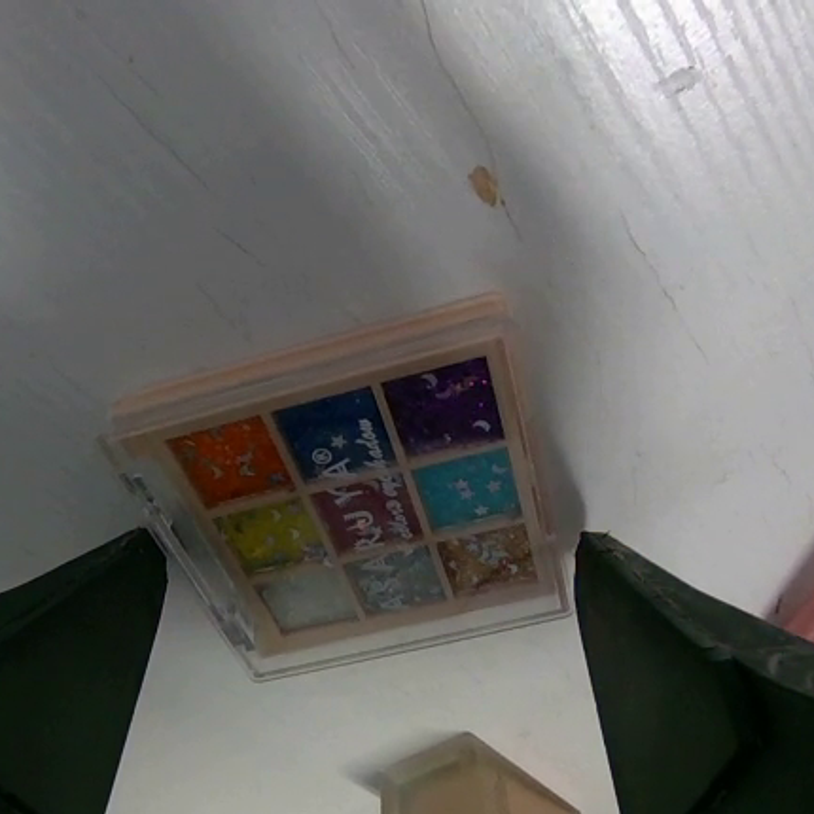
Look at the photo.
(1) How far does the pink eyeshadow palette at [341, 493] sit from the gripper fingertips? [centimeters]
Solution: 1.6 centimetres
